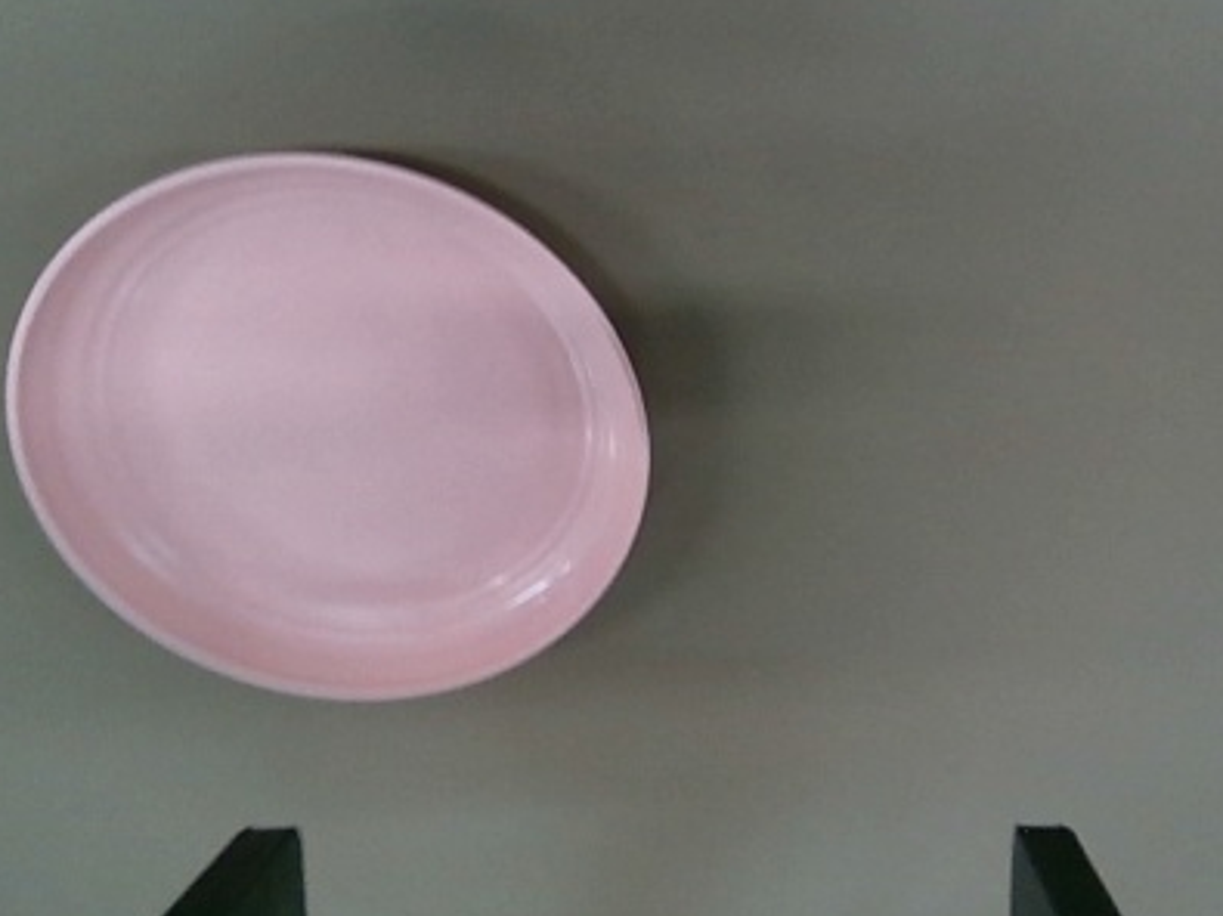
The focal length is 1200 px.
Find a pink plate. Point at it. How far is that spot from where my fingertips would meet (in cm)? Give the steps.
Where the fingertips would meet: at (662, 853), depth ≈ 16.4 cm
Pink plate: at (326, 416), depth ≈ 39.8 cm
Ahead = object depth − fingertip depth = 39.8 − 16.4 = 23.4 cm
Right of the fingertips ≈ -12.6 cm
Down from the fingertips ≈ -5.7 cm
Total distance = √(ahead² + right² + down²) = √(23.4² + (-12.6)² + (-5.7)²) = 27.2 cm
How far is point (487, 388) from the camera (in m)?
0.396
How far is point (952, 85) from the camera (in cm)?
36.3
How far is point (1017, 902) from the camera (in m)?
0.146
